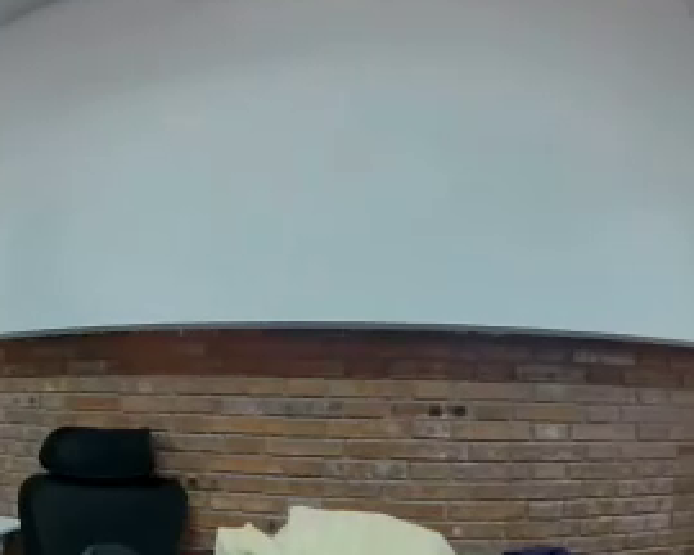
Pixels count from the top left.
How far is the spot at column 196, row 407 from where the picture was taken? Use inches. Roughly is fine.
Looks like 43 in.

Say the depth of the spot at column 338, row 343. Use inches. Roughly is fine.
About 44 in from the camera.

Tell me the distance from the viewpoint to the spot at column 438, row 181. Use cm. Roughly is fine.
It's 114 cm away.

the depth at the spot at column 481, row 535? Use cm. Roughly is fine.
It's about 91 cm away.

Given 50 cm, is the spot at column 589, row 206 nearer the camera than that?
No

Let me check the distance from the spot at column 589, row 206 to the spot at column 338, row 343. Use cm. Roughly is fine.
The distance is about 86 cm.

